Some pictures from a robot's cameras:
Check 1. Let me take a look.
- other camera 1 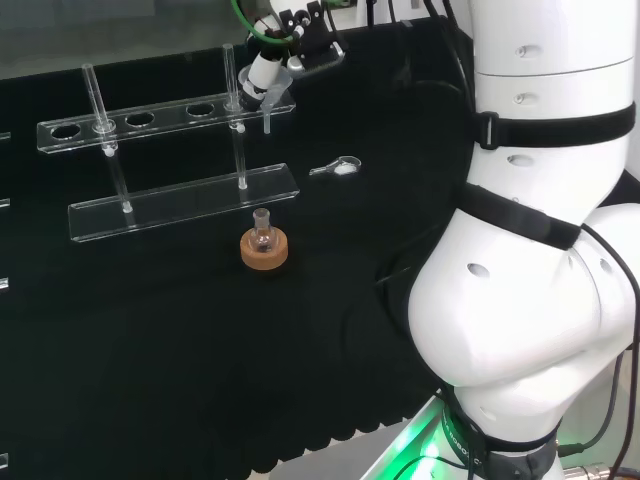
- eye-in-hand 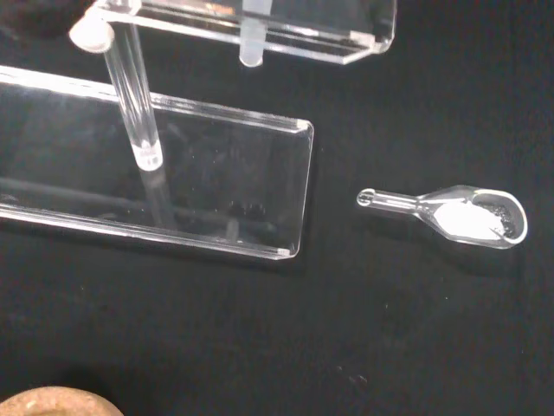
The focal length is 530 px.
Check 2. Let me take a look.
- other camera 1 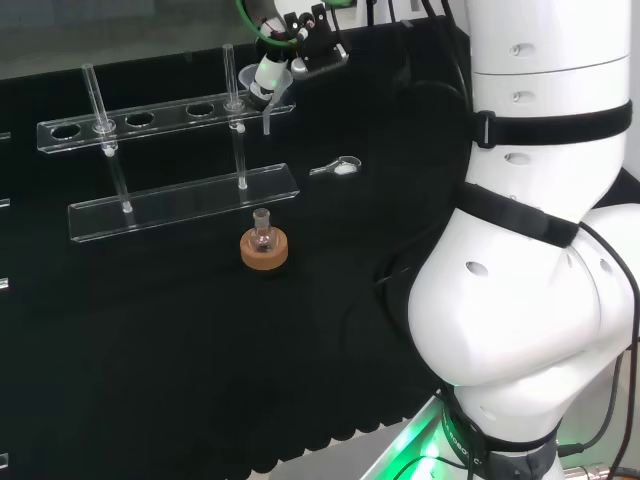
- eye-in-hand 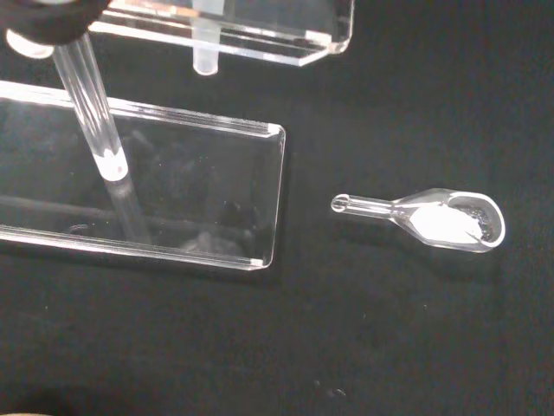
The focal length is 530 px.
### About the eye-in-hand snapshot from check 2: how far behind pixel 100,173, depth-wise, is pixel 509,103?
6.3cm

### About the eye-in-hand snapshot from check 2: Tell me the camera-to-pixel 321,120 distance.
35.3cm

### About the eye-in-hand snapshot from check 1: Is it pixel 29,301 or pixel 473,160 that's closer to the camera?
Pixel 29,301

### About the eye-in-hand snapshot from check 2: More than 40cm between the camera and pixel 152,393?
No

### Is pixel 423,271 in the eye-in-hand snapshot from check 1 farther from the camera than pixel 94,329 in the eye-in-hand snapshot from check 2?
Yes

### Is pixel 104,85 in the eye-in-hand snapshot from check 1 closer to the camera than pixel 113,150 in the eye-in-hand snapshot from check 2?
No

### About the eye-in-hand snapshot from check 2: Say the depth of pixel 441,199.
31.4cm

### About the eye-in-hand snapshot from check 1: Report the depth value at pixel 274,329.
30.4cm

